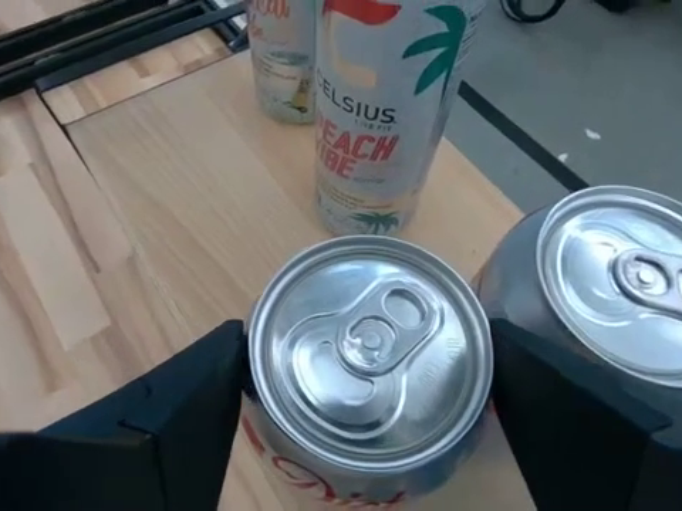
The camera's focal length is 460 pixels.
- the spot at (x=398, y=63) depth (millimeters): 149
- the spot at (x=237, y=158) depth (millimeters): 282
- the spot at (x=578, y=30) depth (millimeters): 1946
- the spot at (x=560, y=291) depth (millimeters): 113
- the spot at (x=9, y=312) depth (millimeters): 377
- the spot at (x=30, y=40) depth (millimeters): 513
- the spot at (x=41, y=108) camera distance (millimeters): 486
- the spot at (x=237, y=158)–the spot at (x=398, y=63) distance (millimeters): 156
